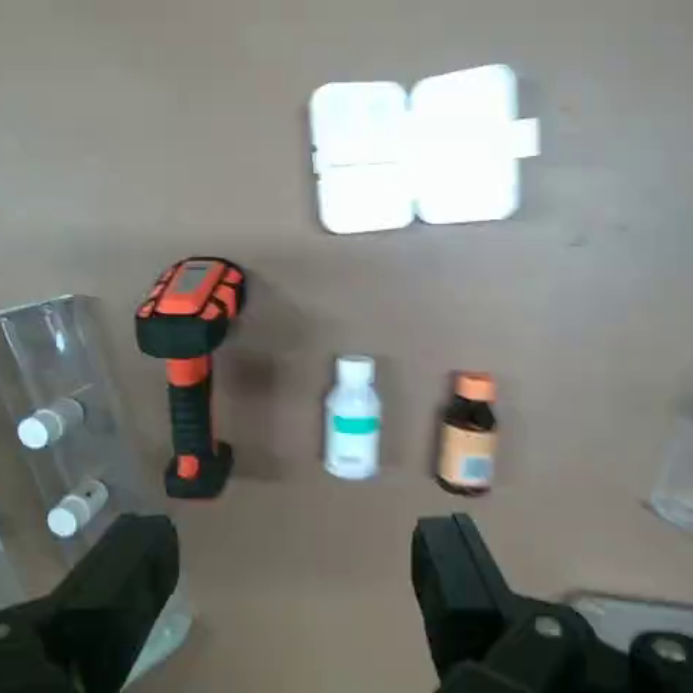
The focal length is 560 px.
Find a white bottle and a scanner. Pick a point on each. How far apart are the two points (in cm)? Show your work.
White bottle: at (354, 435), depth ≈ 46.2 cm
Scanner: at (191, 410), depth ≈ 43.9 cm
Gap in the image plane ≈ 13.1 cm
Depth gap = 46.2 - 43.9 = 2.3 cm
Distance = √(gap in the image plane² + depth gap²) = √(13.1² + 2.3²) = 13.3 cm
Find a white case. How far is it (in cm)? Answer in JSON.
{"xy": [416, 155], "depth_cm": 43.3}
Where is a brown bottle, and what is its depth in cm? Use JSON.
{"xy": [467, 446], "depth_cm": 45.6}
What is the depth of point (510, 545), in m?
0.51
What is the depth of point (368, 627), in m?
0.55
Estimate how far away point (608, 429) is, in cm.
48.2
